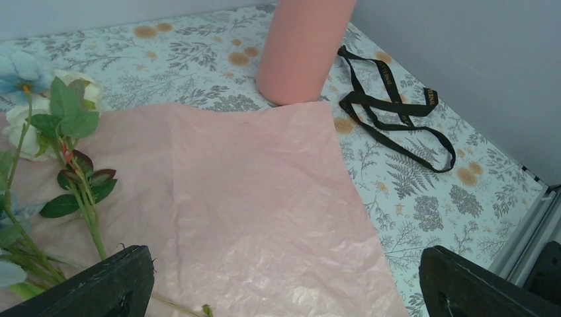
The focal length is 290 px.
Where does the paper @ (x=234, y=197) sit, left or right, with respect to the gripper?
left
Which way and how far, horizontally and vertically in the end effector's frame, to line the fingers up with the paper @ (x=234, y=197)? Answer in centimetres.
left 6.9, down 14.1
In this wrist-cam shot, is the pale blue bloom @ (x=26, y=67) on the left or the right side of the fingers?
left
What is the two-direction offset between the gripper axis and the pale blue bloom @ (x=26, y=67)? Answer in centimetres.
left 27.7, up 3.1
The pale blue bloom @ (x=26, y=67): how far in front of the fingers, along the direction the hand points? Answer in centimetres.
23.8
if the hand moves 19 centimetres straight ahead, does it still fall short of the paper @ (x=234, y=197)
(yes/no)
Yes
